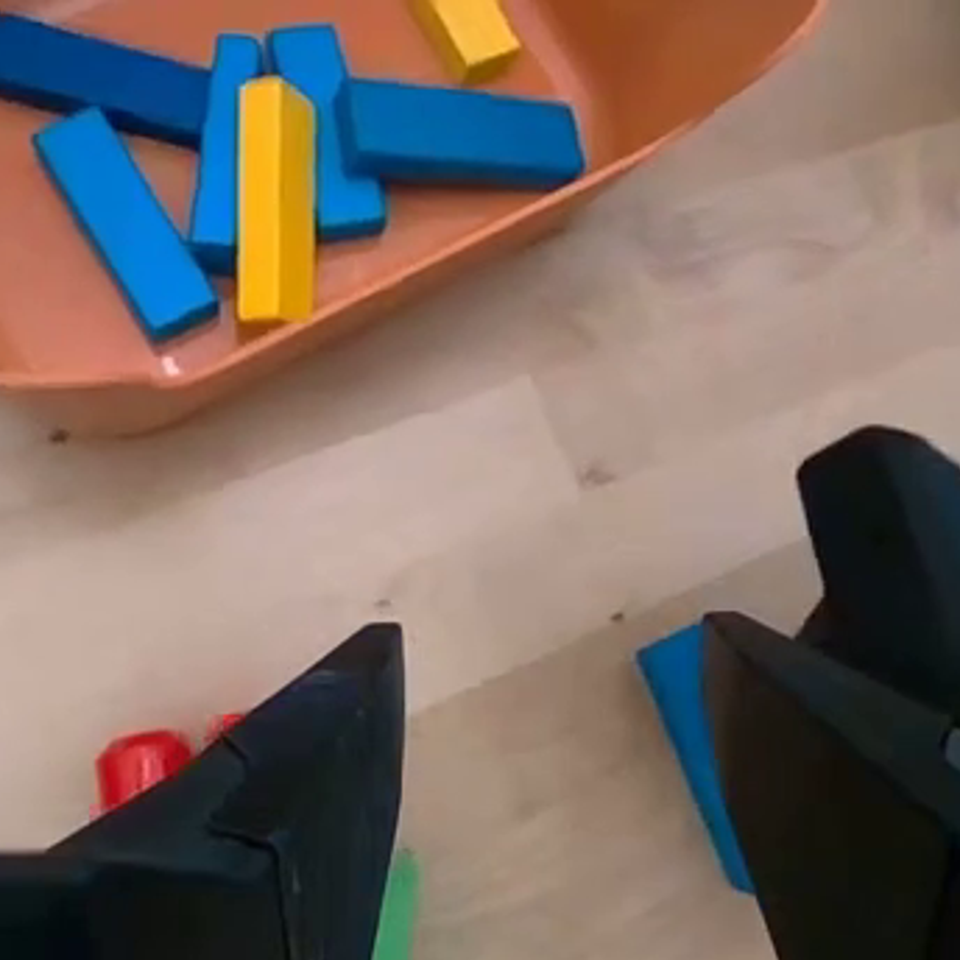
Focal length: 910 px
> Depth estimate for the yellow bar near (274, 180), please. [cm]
About 28.1 centimetres
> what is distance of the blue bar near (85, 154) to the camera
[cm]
About 28.5 centimetres
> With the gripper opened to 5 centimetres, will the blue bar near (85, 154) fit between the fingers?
Yes
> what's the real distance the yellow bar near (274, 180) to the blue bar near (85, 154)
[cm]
About 6.2 centimetres
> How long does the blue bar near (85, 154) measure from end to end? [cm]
About 7.7 centimetres
